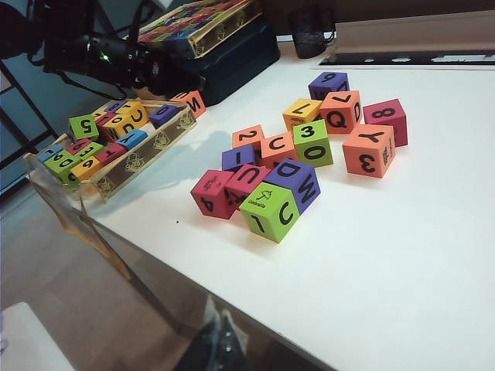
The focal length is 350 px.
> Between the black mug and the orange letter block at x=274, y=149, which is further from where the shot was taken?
The black mug is further away.
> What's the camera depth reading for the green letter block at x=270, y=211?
Around 42.5 cm.
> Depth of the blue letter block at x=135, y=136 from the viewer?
Its depth is about 71.4 cm.
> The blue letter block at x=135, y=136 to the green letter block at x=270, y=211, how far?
They're about 40.9 cm apart.
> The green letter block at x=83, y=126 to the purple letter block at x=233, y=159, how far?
Around 45.9 cm, point to point.
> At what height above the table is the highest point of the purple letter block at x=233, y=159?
Its top is 5.0 cm up.
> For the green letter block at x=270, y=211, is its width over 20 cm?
Nope
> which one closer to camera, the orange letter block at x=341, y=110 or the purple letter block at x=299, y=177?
The nearer one is the purple letter block.
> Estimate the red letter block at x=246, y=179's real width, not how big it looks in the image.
Around 5.7 cm, I'd say.
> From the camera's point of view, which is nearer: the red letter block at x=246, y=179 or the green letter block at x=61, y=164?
The red letter block.
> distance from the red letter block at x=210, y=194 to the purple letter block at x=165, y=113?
They're about 33.8 cm apart.
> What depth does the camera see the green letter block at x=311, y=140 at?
50.9 cm from the camera.
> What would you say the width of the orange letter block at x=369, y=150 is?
About 7.1 cm.
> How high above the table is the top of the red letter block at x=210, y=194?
Its top is 5.1 cm up.
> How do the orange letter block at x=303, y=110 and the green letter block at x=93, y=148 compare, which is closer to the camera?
It looks like the orange letter block is nearer.
